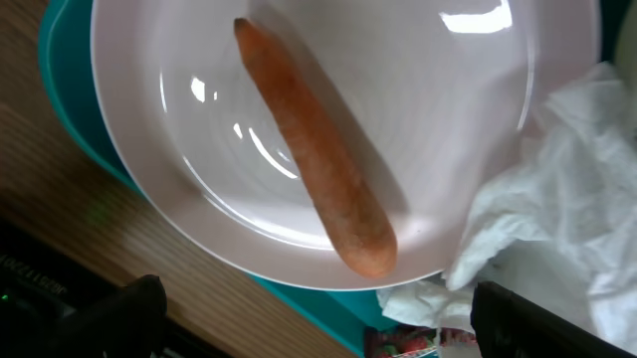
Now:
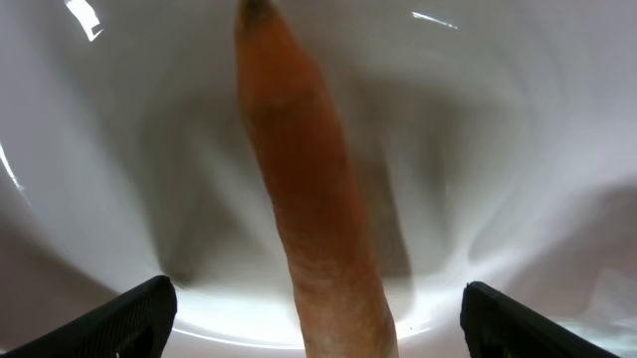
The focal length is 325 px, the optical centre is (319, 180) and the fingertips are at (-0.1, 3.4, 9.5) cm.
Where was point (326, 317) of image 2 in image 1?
[314, 179]
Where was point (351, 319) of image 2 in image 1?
[326, 177]
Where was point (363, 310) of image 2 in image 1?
[332, 171]
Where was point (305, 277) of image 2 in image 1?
[294, 152]
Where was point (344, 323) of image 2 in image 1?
[324, 181]
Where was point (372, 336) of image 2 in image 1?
[347, 193]
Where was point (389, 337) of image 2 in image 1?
[366, 201]
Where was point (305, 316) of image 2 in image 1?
[308, 186]
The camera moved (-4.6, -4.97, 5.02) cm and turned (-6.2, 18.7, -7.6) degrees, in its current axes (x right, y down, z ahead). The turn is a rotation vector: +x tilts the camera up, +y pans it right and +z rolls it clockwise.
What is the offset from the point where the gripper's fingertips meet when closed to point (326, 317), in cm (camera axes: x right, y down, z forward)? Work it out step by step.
Match in image 1: (314, 179)
Lens distortion: small
Corrected for the turn = (314, 179) rotated by (6.2, -18.7, 7.6) degrees = (206, 134)
Disparity in y = 134 - 317 = -183 px
Pixels from centre = 134 - 180 = -46 px
Depth = (focal length * move down - pixels from centre * move ahead) / disparity = (325 * (-4.97) - (-46) * 5.02) / (-183) = (-1615.25 - (-230.92)) / (-183) = -1384.33 / (-183) = 7.6 cm
Right of the camera = (x - centre x) * depth / focal length = (326 - 319) * 7.6 / 325 = 0.2 cm
Down from the camera = (y - centre y) * depth / focal length = (317 - 180) * 7.6 / 325 = 3.2 cm
Offset = (right, down, depth) - fingertips = (0.2, 3.2, 7.6) - (-0.1, 3.4, 9.5) = (0.3, -0.2, -1.9) cm
Between the fingers? yes
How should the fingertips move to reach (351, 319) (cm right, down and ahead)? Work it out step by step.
Match in image 1: (326, 177)
Lens distortion: small
Corrected for the turn = (326, 177) rotated by (6.2, -18.7, 7.6) degrees = (219, 134)
Disparity in y = 134 - 319 = -185 px
Pixels from centre = 134 - 180 = -46 px
Depth = (focal length * move down - pixels from centre * move ahead) / disparity = (325 * (-4.97) - (-46) * 5.02) / (-185) = (-1615.25 - (-230.92)) / (-185) = -1384.33 / (-185) = 7.5 cm
Right of the camera = (x - centre x) * depth / focal length = (351 - 319) * 7.5 / 325 = 0.7 cm
Down from the camera = (y - centre y) * depth / focal length = (319 - 180) * 7.5 / 325 = 3.2 cm
Offset = (right, down, depth) - fingertips = (0.7, 3.2, 7.5) - (-0.1, 3.4, 9.5) = (0.8, -0.2, -2.0) cm
Between the fingers? yes
